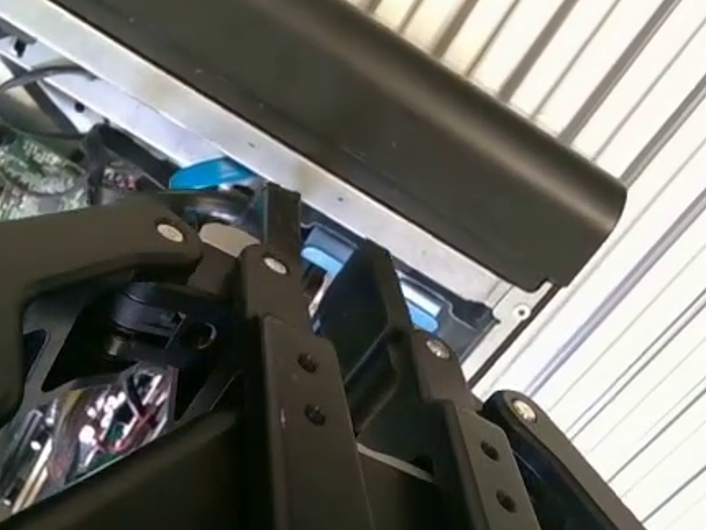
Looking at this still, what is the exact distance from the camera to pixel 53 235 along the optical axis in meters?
0.09

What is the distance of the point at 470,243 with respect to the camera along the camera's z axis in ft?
0.60

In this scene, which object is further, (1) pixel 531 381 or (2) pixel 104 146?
(1) pixel 531 381

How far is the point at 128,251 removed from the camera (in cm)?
10.2

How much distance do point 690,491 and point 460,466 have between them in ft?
1.29

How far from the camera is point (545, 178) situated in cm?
17.9

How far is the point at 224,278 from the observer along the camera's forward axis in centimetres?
11.6

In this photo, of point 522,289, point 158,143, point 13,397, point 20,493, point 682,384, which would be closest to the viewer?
point 13,397

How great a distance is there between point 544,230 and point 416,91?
0.05 metres

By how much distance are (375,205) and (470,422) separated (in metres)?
0.09

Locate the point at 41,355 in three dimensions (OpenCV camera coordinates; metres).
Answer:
(-0.043, 0.012, 0.086)

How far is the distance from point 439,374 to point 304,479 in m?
0.05

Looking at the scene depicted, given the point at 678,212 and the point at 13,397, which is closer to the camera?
the point at 13,397

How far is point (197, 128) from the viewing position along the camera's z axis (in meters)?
0.17

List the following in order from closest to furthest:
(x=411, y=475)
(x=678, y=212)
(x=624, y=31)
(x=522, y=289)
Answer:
(x=411, y=475)
(x=522, y=289)
(x=624, y=31)
(x=678, y=212)

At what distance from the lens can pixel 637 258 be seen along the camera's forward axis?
0.35 metres

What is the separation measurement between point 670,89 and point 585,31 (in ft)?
0.16

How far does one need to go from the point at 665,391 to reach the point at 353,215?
0.936 ft

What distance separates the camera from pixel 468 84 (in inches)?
6.99

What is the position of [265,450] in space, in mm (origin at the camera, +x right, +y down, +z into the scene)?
(-10, 22, 76)

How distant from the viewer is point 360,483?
3.02 inches

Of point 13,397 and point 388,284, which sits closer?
point 13,397

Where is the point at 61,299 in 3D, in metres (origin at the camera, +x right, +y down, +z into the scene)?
(-0.041, 0.005, 0.089)
